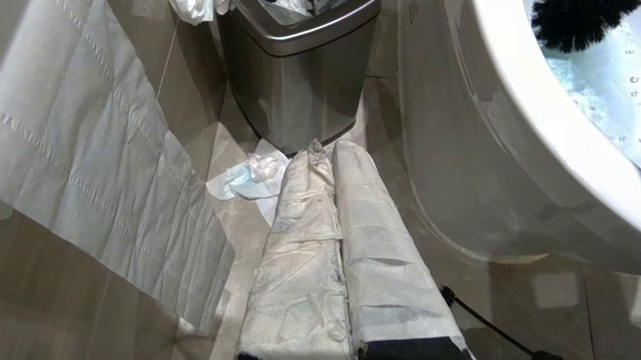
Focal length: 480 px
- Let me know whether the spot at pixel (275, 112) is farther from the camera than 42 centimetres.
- Yes.
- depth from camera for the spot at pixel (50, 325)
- 35.9 centimetres.
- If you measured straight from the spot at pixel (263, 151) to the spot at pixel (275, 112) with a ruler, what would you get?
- 12.6 centimetres.
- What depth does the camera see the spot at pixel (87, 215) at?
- 21.5 centimetres.
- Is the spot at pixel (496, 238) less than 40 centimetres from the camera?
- No.
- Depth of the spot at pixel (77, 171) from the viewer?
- 19.9 centimetres.
